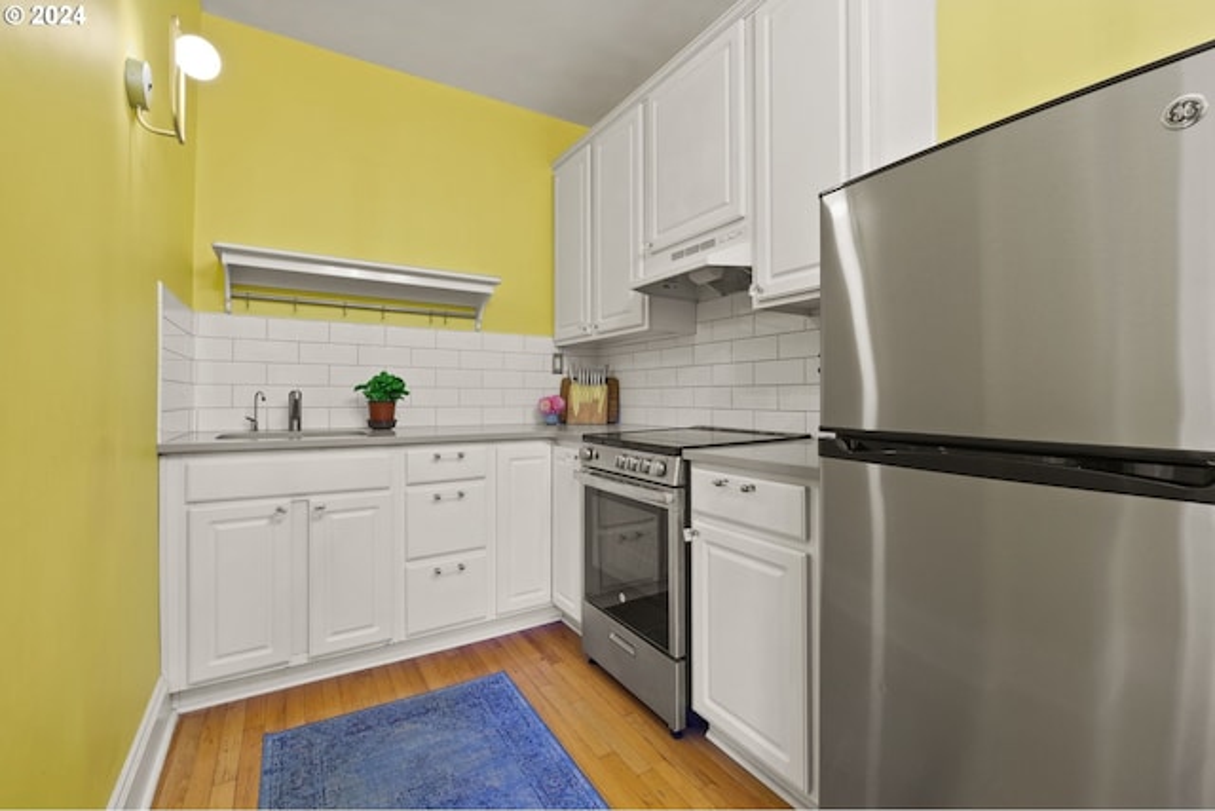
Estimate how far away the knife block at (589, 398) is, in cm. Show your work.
Edge pixels: (560, 394), (620, 394)
Physical span ≈ 33.9 cm
Apparent span = 620 − 560 = 60 px
Focal length ≈ 540 px
Distance from the camera = focal length × physical span / apparent span = 540 × 33.9 / 60 = 305.1 cm
